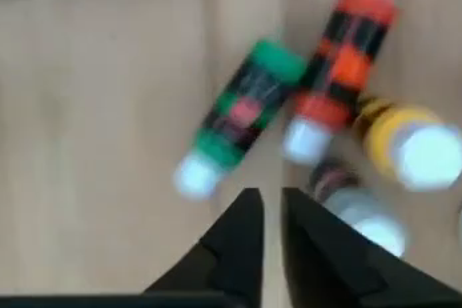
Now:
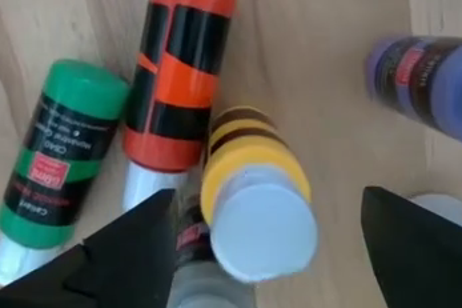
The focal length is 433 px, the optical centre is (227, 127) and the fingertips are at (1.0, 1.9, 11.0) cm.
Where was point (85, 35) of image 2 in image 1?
[274, 25]
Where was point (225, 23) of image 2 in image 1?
[384, 33]
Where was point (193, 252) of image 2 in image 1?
[343, 181]
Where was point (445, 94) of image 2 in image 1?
out of view
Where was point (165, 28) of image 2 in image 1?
[344, 28]
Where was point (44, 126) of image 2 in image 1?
[245, 79]
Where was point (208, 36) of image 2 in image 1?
[373, 39]
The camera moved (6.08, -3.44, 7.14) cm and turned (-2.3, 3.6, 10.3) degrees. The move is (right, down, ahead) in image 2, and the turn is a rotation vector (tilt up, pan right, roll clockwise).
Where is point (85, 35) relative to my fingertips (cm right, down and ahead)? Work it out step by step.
Match in image 1: (274, 25)
Lens distortion: small
With the camera's turn undone = (274, 25) rotated by (2.3, -3.6, -10.3) degrees = (226, 3)
Parallax in x = 226 - 85 = 141 px
Pixels from centre = 226 - 227 = -1 px
Depth = (focal length · move right - pixels from centre · move ahead) / parallax = (433 · 6.08 - (-1) · 7.14) / 141 = (2632.64 - (-7.14)) / 141 = 2639.78 / 141 = 18.7 cm
Right of the camera = (x - centre x) · depth / focal length = (85 - 227) · 18.7 / 433 = -6.1 cm
Down from the camera = (y - centre y) · depth / focal length = (35 - 127) · 18.7 / 433 = -4.0 cm
From the fingertips = (right, down, depth) - fingertips = (-6.1, -4.0, 18.7) - (1.0, 1.9, 11.0) = (-7.1, -5.9, 7.7) cm
Between the fingers? no
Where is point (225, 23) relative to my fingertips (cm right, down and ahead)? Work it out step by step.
Match in image 1: (384, 33)
Lens distortion: small
With the camera's turn undone = (384, 33) rotated by (2.3, -3.6, -10.3) degrees = (335, -7)
Parallax in x = 335 - 225 = 110 px
Pixels from centre = 335 - 227 = 108 px
Depth = (focal length · move right - pixels from centre · move ahead) / parallax = (433 · 6.08 - 108 · 7.14) / 110 = (2632.64 - 771.12) / 110 = 1861.52 / 110 = 16.9 cm
Right of the camera = (x - centre x) · depth / focal length = (225 - 227) · 16.9 / 433 = -0.1 cm
Down from the camera = (y - centre y) · depth / focal length = (23 - 127) · 16.9 / 433 = -4.1 cm
From the fingertips = (right, down, depth) - fingertips = (-0.1, -4.1, 16.9) - (1.0, 1.9, 11.0) = (-1.1, -6.0, 5.9) cm
Between the fingers? no
